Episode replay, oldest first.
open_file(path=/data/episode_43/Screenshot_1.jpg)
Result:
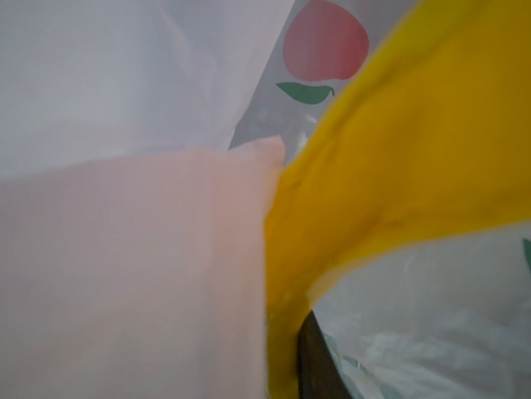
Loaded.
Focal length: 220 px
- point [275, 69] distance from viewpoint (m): 0.199
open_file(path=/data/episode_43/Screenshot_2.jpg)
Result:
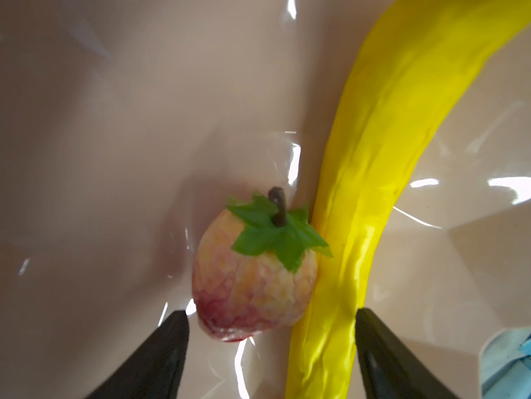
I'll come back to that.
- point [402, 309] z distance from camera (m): 0.118
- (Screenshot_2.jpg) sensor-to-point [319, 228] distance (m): 0.091
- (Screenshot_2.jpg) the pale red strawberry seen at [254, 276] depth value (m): 0.076
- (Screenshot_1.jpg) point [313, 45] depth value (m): 0.180
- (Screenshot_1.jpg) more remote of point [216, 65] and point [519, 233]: point [216, 65]
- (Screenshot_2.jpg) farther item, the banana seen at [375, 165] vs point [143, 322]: point [143, 322]
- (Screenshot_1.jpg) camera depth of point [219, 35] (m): 0.230
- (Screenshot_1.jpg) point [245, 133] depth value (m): 0.223
